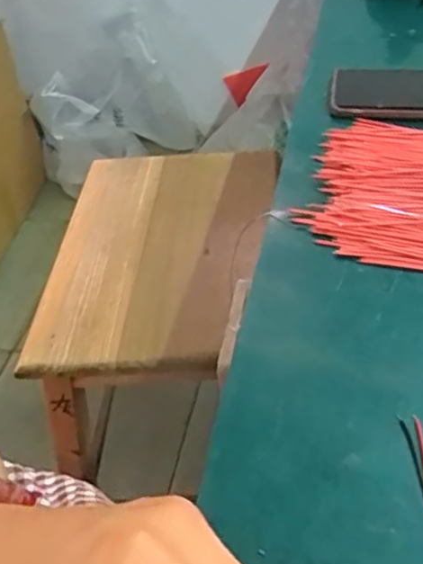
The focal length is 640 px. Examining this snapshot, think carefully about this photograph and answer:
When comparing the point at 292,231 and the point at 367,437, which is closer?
the point at 367,437

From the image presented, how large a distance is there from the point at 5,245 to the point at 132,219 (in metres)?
0.88

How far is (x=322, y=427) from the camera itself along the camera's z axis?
33.8 cm

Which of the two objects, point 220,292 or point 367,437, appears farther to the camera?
point 220,292

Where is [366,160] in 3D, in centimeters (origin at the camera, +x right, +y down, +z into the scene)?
(11.8, -9.2, 47.1)

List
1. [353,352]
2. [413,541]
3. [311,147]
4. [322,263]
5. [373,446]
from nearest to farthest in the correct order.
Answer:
[413,541] < [373,446] < [353,352] < [322,263] < [311,147]

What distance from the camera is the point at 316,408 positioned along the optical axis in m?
0.35

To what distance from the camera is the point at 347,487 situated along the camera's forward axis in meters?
0.31

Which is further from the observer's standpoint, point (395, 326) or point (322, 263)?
point (322, 263)

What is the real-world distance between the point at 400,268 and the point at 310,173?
0.12 metres

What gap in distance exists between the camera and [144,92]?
1.59m

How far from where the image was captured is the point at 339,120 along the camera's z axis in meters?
0.53

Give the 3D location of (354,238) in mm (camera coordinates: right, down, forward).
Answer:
(96, -29, 424)

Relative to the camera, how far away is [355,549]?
0.973ft

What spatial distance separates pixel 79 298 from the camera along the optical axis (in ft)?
2.40

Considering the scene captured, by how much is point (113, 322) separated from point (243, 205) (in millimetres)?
222

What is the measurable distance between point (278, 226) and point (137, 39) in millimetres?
1190

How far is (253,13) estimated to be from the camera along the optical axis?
57.52 inches

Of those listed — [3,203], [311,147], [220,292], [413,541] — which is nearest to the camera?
[413,541]

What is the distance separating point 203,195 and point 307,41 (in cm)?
61.5

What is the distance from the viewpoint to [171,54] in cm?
149.8

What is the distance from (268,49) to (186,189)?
28.23 inches

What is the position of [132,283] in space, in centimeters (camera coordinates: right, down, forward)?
(-8.8, 0.0, 74.5)
